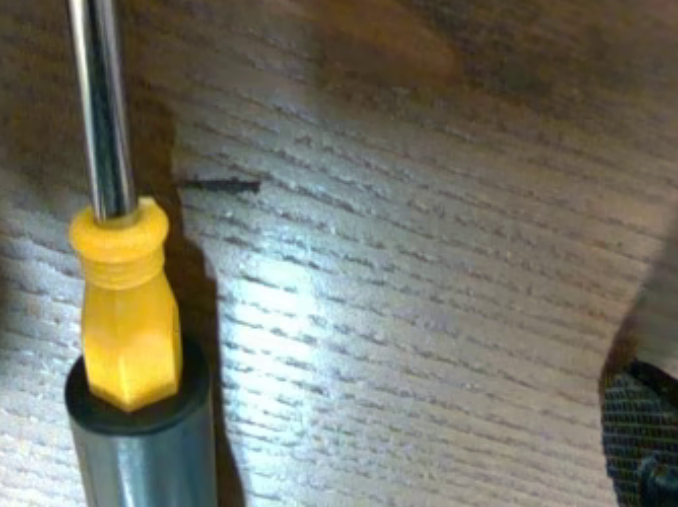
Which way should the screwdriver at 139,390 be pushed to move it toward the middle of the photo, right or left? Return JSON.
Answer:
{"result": "right"}
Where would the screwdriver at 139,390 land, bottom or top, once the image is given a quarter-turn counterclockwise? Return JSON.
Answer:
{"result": "bottom"}
